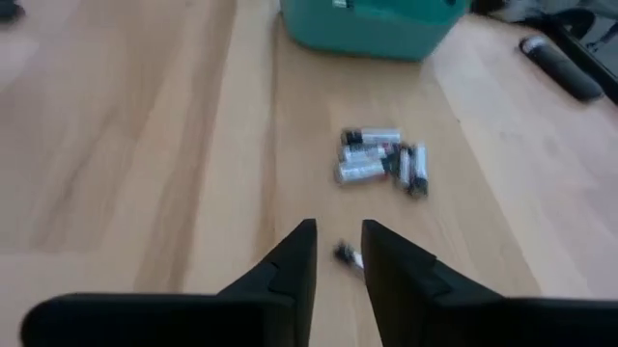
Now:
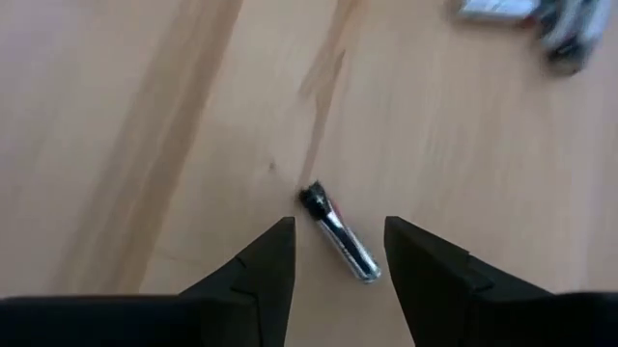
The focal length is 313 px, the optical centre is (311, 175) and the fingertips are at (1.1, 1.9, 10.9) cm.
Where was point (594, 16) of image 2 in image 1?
[418, 161]
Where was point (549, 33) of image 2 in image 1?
[400, 177]
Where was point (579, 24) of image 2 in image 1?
[413, 167]
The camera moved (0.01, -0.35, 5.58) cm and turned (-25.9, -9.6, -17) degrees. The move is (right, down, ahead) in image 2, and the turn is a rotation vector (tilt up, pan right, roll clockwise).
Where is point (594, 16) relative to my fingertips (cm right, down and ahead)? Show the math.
Same point in image 1: (418, 161)
Lens distortion: small
Corrected for the turn = (418, 161) rotated by (25.9, 9.6, 17) degrees = (520, 50)
Disparity in x = 520 − 594 = -74 px
Pixels from centre = 520 − 311 = 209 px
Depth = (focal length × move right − pixels from centre × move ahead) / disparity = (313 × 0.01 − 209 × 5.58) / (-74) = (3.13 − 1166.22) / (-74) = -1163.09 / (-74) = 15.7 cm
Right of the camera = (x − centre x) × depth / focal length = (594 − 311) × 15.7 / 313 = 14.2 cm
Down from the camera = (y − centre y) × depth / focal length = (16 − 175) × 15.7 / 313 = -8.0 cm
Offset = (right, down, depth) − fingertips = (14.2, -8.0, 15.7) − (1.1, 1.9, 10.9) = (13.1, -9.9, 4.8) cm
Is that point where the fingertips would close? no
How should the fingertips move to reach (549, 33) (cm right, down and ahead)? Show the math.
Same point in image 1: (400, 177)
Lens distortion: small
Corrected for the turn = (400, 177) rotated by (25.9, 9.6, 17) degrees = (489, 63)
Disparity in x = 489 − 549 = -60 px
Pixels from centre = 489 − 311 = 178 px
Depth = (focal length × move right − pixels from centre × move ahead) / disparity = (313 × 0.01 − 178 × 5.58) / (-60) = (3.13 − 993.24) / (-60) = -990.11 / (-60) = 16.5 cm
Right of the camera ≈ 12.7 cm
Down from the camera ≈ -7.6 cm
Offset = (right, down, depth) − fingertips = (12.7, -7.6, 16.5) − (1.1, 1.9, 10.9) = (11.6, -9.5, 5.6) cm
Is that point where the fingertips would close? no
